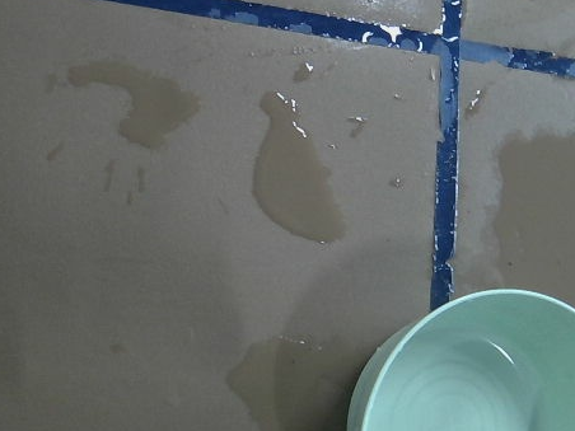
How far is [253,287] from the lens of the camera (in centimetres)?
24.6

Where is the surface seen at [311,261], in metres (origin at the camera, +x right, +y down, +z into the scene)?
(0.010, 0.020, 0.254)

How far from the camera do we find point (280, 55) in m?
0.262

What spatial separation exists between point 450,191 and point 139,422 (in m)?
0.168

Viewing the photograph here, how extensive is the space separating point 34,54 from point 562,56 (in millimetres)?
245

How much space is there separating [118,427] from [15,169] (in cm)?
10.9

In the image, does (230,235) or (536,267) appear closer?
(230,235)

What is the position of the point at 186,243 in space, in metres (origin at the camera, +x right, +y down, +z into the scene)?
(-0.042, 0.012, 0.242)

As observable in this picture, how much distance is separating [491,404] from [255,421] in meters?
0.105

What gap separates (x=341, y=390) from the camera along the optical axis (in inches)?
9.83

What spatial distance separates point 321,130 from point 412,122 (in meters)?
0.044

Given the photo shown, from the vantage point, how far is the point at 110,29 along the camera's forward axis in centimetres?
24.6

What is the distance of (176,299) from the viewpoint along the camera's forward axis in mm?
238

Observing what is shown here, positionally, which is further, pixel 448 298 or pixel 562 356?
pixel 448 298

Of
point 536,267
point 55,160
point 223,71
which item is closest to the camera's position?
point 55,160

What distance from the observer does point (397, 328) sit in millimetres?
259

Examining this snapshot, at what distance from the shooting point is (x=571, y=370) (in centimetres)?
24.6

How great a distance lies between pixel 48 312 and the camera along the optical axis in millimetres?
226

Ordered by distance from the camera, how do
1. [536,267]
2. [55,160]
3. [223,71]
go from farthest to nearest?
[536,267] > [223,71] > [55,160]

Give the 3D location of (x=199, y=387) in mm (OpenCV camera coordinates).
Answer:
(-36, 69, 236)

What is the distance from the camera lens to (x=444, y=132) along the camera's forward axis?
277 millimetres

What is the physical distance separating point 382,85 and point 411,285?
0.091m
